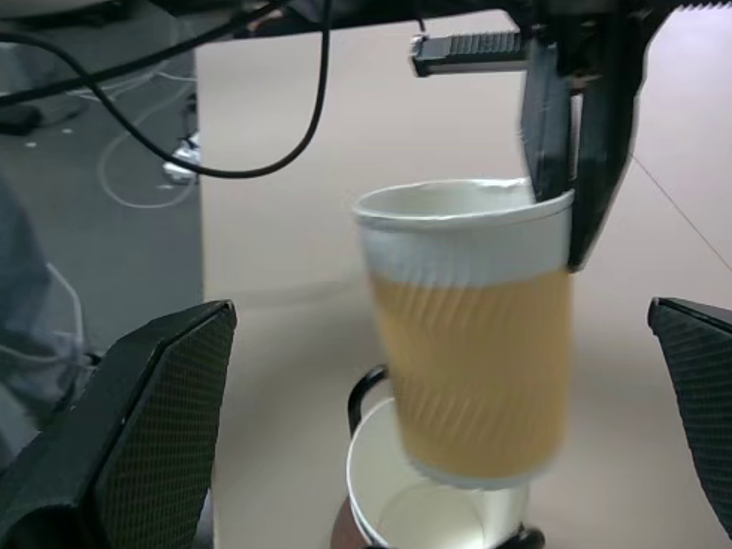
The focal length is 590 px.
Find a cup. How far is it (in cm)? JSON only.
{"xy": [466, 256], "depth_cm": 16.5}
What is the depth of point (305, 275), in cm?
44.7
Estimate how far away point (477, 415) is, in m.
0.19
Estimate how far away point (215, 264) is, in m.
0.46
